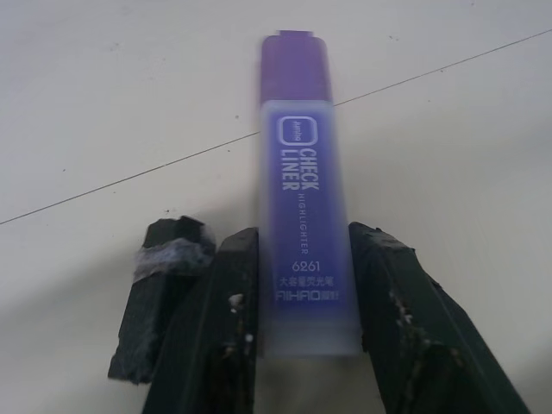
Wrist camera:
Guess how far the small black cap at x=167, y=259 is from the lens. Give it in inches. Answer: About 3.2 in
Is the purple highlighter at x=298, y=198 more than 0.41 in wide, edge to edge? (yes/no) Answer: Yes
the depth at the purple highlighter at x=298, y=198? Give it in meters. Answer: About 0.092 m
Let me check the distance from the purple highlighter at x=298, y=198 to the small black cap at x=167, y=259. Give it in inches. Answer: About 1.4 in
